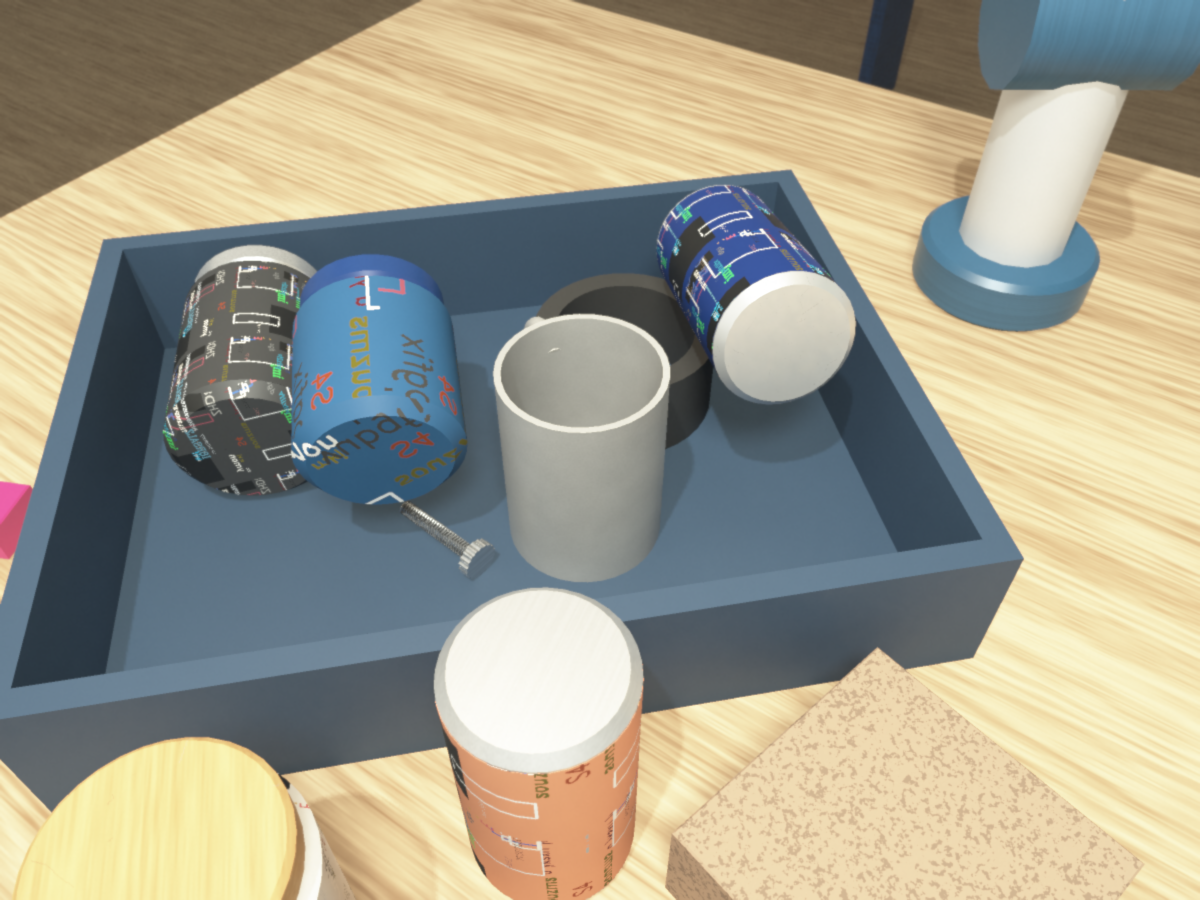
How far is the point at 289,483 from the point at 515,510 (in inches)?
4.97

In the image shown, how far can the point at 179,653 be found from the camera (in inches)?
17.69

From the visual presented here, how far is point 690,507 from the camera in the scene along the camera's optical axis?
0.508 meters

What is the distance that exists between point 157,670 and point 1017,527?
1.323 feet

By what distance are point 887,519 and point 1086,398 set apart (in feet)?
0.549

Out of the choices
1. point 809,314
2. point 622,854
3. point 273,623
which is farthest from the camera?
point 273,623

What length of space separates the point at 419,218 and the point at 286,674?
295 mm

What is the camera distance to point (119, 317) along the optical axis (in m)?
0.523

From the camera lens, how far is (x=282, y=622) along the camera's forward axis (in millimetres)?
461

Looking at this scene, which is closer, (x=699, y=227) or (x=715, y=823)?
(x=715, y=823)

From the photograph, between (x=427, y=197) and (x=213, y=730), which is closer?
(x=213, y=730)

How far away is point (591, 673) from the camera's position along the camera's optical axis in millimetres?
307

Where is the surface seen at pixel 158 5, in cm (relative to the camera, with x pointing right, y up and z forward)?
(-123.0, 123.8, 274.5)

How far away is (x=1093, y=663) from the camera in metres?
0.448

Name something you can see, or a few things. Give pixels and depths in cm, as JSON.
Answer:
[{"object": "jar", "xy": [237, 373], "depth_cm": 46.1}, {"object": "bolt", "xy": [469, 554], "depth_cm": 46.5}]

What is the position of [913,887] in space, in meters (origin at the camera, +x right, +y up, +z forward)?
(0.105, -0.146, 0.329)

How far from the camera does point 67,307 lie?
62.8cm

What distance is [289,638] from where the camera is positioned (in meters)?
0.455
